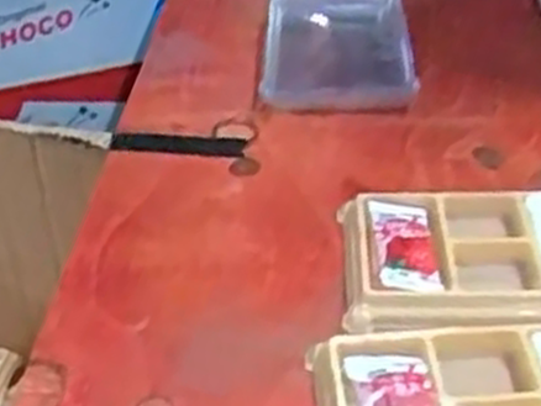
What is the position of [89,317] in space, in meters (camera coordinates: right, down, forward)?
(-0.072, 0.045, 0.391)

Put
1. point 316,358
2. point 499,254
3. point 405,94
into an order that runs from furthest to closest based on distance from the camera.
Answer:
point 405,94 → point 499,254 → point 316,358

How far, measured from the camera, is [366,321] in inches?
14.45

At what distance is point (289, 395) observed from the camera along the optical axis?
0.35 meters

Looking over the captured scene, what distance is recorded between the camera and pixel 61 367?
0.36m

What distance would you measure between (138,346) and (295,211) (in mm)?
109

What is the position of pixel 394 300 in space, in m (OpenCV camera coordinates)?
(0.047, 0.037, 0.371)

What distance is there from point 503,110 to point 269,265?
0.17 m

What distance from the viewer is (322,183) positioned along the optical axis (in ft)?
1.53

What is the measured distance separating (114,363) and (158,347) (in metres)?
0.02

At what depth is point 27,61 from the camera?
5.001 feet

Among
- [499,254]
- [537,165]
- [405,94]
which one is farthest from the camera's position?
[405,94]

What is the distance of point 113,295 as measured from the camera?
0.40 m

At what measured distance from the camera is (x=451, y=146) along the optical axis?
48.6 centimetres

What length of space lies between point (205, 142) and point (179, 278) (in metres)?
0.10

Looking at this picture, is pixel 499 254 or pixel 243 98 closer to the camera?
pixel 499 254

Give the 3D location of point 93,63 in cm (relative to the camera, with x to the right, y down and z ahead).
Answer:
(-27.8, -21.9, 153.3)

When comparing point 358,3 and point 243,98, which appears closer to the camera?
point 243,98

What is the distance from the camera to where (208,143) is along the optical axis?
492 millimetres

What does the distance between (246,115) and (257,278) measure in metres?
0.12

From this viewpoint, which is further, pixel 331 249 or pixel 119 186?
pixel 119 186

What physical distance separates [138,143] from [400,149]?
0.436 ft

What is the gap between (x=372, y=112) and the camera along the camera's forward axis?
521 millimetres
